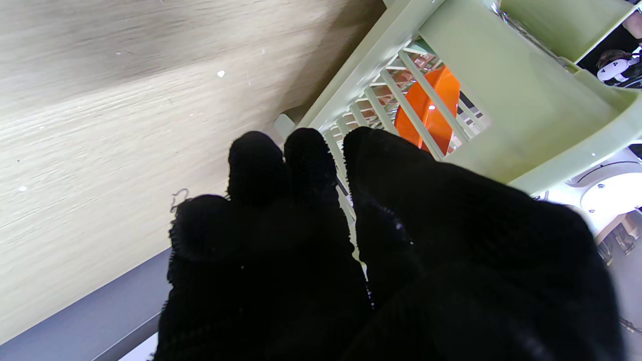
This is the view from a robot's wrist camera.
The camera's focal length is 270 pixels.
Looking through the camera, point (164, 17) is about 15 cm away.
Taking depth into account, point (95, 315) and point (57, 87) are 45 cm apart.
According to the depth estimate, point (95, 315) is 43 cm from the camera.
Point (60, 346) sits 41 cm from the camera.
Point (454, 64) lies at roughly 19 cm from the camera.
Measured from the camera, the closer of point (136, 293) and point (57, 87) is point (57, 87).
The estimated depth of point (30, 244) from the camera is 24 cm.
